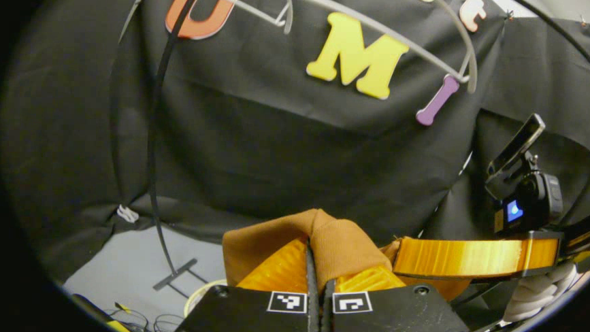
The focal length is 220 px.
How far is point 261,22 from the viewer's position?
0.555 metres

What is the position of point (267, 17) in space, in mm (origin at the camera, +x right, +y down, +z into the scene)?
(-110, -532, 543)

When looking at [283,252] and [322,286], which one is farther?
[283,252]

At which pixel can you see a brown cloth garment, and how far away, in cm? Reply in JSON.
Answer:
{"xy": [335, 244], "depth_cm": 11.6}

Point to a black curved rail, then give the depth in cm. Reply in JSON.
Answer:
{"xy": [156, 94], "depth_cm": 35.3}

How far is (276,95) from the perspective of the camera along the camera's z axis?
0.691 meters

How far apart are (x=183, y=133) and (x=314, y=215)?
0.767 metres

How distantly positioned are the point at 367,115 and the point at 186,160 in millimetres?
742

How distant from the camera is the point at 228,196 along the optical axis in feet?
2.999

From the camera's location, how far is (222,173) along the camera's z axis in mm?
846

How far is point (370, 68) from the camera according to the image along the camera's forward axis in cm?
64.4

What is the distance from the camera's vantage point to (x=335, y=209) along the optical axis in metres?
0.994

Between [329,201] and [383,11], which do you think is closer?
[383,11]

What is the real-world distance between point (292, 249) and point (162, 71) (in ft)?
1.386

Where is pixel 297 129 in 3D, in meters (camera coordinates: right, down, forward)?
(0.008, -0.145, 0.758)

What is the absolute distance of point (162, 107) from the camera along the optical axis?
27.07 inches

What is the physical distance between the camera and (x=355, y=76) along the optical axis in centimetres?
66.2

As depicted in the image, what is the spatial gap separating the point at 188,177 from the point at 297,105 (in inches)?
22.73
